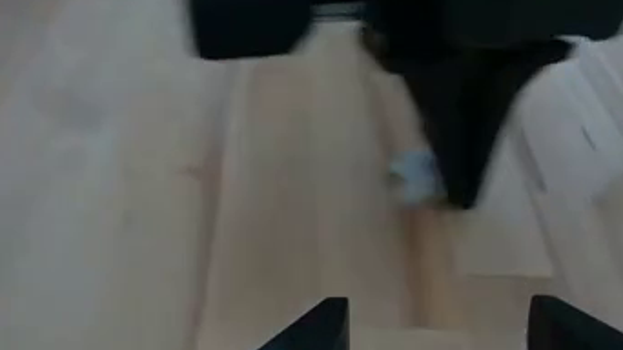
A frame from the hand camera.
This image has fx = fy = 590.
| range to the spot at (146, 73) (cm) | 30.0 |
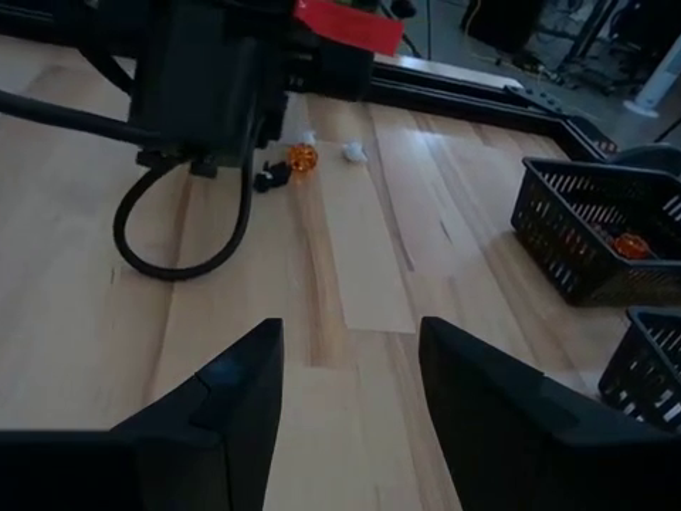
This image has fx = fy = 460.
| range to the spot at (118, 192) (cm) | 28.0 |
